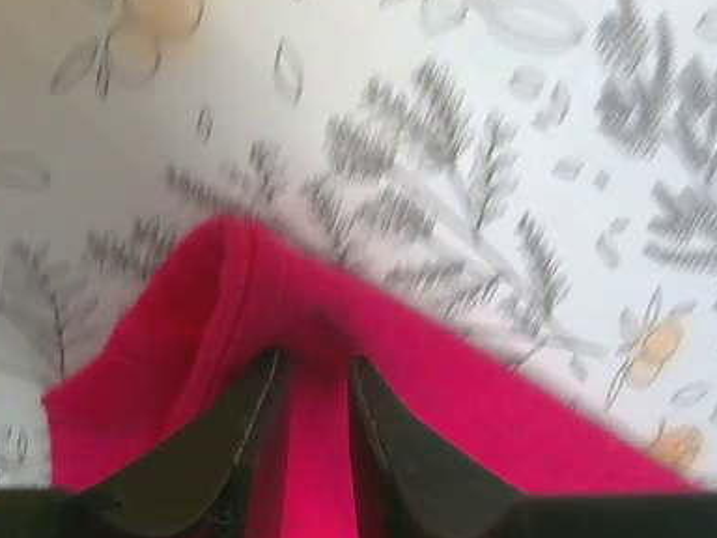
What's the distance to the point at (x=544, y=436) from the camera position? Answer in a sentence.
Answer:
Along the camera's viewing axis, the point at (x=544, y=436) is 18.7 centimeters out.
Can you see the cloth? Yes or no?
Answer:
Yes
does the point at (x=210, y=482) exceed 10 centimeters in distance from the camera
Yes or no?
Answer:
No
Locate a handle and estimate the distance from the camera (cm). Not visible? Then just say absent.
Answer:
absent
